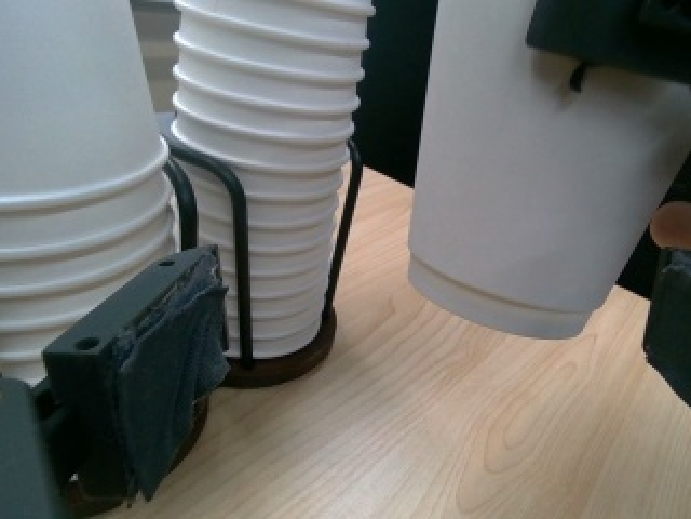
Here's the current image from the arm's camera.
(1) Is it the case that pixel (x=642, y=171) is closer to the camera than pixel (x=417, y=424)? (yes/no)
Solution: yes
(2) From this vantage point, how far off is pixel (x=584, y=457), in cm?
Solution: That's 25.3 centimeters.
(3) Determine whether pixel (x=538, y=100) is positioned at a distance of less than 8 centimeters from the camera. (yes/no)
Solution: no
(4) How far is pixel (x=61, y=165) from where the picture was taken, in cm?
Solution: About 13.9 centimeters.
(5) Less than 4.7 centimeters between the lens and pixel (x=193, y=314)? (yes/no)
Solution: no
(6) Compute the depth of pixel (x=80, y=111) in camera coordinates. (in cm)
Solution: It's about 13.8 centimeters away.
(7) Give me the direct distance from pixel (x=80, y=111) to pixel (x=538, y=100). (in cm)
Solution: They're about 12.3 centimeters apart.
